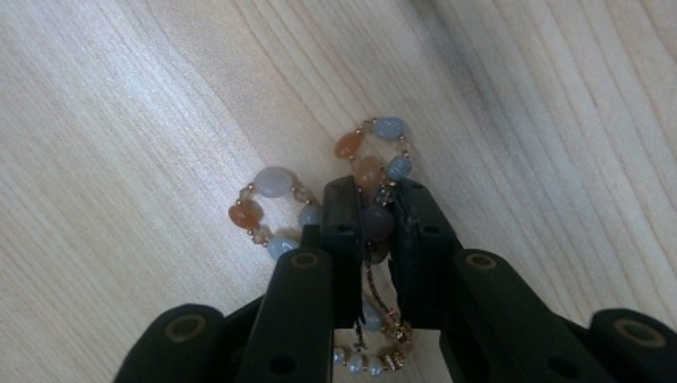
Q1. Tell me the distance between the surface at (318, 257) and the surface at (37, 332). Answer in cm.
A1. approx. 10.5 cm

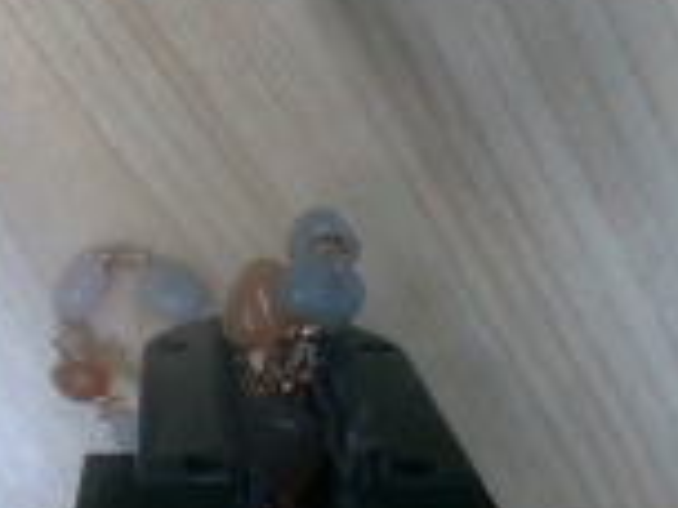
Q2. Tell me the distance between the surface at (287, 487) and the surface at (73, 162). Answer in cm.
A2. approx. 7.9 cm

